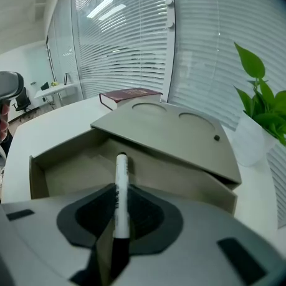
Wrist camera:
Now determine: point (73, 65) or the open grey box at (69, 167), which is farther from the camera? Point (73, 65), it's more distant.
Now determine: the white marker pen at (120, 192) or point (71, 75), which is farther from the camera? Point (71, 75), it's more distant.
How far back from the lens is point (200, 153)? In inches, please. Looks like 4.6 inches.
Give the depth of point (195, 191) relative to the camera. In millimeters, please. The camera is 120 millimeters from point (195, 191).
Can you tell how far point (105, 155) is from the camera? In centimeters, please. Depth: 15.0 centimeters.
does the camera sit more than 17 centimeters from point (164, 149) no
